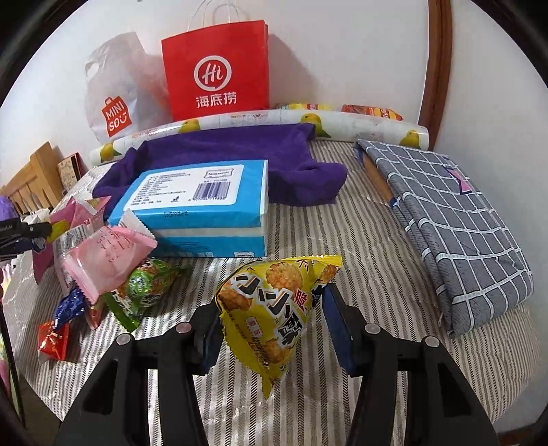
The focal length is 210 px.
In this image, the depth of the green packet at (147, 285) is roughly 11.8 centimetres.
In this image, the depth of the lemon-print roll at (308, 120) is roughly 36.9 centimetres.
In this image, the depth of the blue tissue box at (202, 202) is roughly 16.1 centimetres.
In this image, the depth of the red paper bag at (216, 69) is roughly 32.6 centimetres.
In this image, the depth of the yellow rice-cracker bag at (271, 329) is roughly 9.0 centimetres.
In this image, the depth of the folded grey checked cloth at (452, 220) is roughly 19.5 centimetres.
